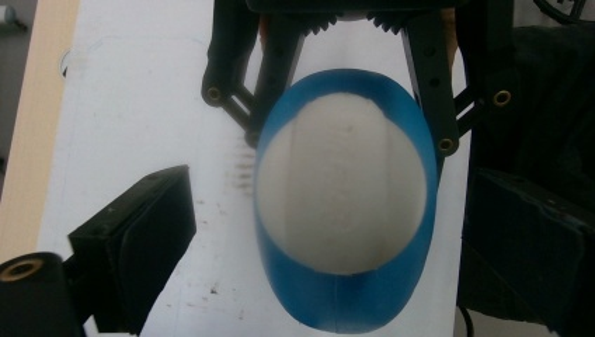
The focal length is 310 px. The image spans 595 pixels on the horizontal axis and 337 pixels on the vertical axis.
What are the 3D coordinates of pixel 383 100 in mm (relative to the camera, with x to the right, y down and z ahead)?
(23, -18, 82)

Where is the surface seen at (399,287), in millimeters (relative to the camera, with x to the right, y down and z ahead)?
(29, 34, 87)

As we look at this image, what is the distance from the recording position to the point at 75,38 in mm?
404

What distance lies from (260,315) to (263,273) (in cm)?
4.6

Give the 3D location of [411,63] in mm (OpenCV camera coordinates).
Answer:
(32, -30, 86)

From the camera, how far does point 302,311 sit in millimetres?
94

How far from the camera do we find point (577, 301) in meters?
0.07

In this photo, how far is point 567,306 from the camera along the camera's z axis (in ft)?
0.22

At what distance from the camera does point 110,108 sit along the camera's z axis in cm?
38.7

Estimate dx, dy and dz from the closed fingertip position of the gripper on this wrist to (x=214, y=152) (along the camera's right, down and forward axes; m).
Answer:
(-0.109, -0.027, 0.247)

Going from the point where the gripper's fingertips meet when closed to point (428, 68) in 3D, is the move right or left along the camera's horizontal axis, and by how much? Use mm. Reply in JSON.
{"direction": "right", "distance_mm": 27}

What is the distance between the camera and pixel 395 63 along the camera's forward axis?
337mm

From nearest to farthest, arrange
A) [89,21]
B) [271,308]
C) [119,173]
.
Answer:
[271,308] → [119,173] → [89,21]

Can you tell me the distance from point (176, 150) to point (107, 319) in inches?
12.33

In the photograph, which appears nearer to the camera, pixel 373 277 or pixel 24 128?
pixel 373 277

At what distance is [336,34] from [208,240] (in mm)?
280

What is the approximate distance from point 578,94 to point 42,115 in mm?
711

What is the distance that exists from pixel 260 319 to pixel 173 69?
1.031 ft

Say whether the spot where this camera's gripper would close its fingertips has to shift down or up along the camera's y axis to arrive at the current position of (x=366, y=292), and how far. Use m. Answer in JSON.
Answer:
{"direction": "down", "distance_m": 0.022}

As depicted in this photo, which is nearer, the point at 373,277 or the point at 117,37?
the point at 373,277

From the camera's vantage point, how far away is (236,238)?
13.67 inches

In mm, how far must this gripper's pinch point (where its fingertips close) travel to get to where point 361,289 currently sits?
47

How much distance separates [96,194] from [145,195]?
358 millimetres

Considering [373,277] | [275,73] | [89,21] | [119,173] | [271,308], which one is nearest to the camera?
[373,277]

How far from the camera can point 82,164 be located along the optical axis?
38.7 cm

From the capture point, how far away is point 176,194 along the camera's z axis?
10.1 cm

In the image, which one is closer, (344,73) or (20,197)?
(344,73)
